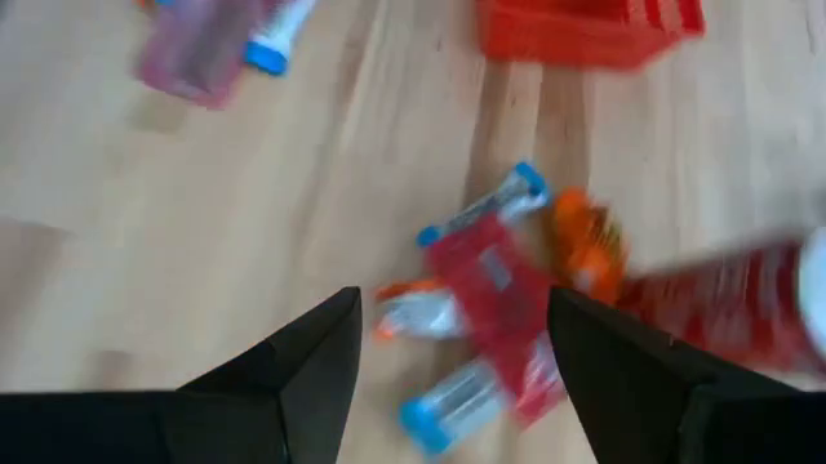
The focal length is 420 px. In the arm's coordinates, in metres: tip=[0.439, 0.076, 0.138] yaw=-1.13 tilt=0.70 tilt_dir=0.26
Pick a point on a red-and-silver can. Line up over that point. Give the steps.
Red-and-silver can: at (738, 303)
Going straight down, the gripper lands at: (401, 342)
Offset right in the picture ≈ 0.130 m
Offset up in the picture ≈ 0.011 m
Picture right, in the arm's axes = (cos(yaw), sin(yaw)) = (cos(-1.13), sin(-1.13)) = (0.427, -0.904)
Picture up, in the arm's axes = (-sin(yaw), cos(yaw)) = (0.904, 0.427)
Move = offset right * picture right + offset up * picture up = 0.130 * (0.427, -0.904) + 0.011 * (0.904, 0.427) = (0.065, -0.113) m
New position = tip + move = (0.439, 0.076) + (0.065, -0.113) = (0.504, -0.037) m
Distance to move = sqrt(0.065^2 + (-0.113)^2) = 0.130 m
Lined up before the move (within 0.02 m)? 0.130 >= 0.02, so no
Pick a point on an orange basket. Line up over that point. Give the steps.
Orange basket: at (572, 32)
Going straight down, the gripper lands at: (401, 342)
Offset right in the picture ≈ 0.105 m
Offset up in the picture ≈ 0.198 m
Picture right, in the arm's axes = (cos(yaw), sin(yaw)) = (cos(-1.13), sin(-1.13)) = (0.427, -0.904)
Picture up, in the arm's axes = (-sin(yaw), cos(yaw)) = (0.904, 0.427)
Move = offset right * picture right + offset up * picture up = 0.105 * (0.427, -0.904) + 0.198 * (0.904, 0.427) = (0.224, -0.010) m
New position = tip + move = (0.439, 0.076) + (0.224, -0.010) = (0.663, 0.066) m
Distance to move = sqrt(0.224^2 + (-0.010)^2) = 0.224 m
Lined up before the move (within 0.02 m)? 0.224 >= 0.02, so no
